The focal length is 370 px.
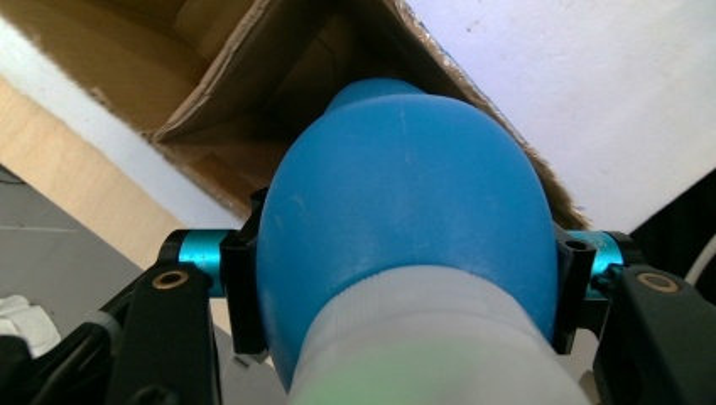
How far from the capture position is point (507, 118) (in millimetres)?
289

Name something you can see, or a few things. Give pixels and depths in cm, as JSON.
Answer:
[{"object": "rounded blue bottle", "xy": [406, 228], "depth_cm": 6.9}]

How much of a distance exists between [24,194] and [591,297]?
1473 millimetres

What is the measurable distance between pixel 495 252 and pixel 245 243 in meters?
0.06

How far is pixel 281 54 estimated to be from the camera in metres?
0.21

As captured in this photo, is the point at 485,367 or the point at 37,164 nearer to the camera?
the point at 485,367

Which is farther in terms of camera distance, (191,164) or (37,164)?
(37,164)

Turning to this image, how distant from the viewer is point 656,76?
0.28 metres

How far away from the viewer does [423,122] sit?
7.8 centimetres

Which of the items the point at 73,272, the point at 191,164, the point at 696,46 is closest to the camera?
the point at 191,164

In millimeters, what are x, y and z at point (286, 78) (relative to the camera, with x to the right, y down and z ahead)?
(-56, -96, 283)

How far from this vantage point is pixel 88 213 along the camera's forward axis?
0.34m

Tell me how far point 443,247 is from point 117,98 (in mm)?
141

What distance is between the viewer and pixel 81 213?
1.117 feet

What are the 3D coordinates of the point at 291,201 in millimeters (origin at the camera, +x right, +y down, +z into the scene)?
(-14, 0, 77)

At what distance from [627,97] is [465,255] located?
29.8 cm

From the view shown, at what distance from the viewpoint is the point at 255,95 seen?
0.23 metres

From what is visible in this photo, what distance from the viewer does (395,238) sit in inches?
2.69
